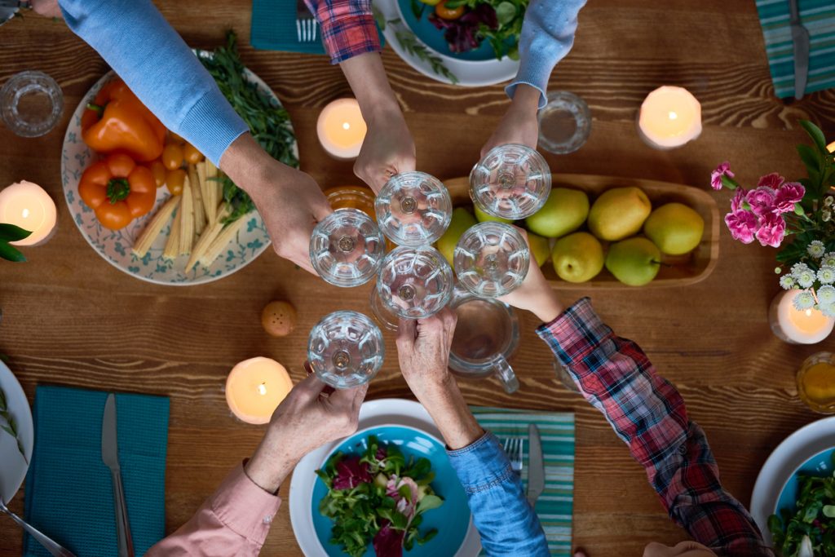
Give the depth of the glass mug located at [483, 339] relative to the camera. 1079 millimetres.
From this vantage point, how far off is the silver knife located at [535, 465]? 1067 millimetres.
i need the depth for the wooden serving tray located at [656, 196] 1080 millimetres.
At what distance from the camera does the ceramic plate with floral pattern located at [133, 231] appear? 1092 millimetres.
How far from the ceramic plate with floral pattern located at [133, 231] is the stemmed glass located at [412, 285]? 405 millimetres.
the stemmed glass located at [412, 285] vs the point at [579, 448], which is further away The point at [579, 448].
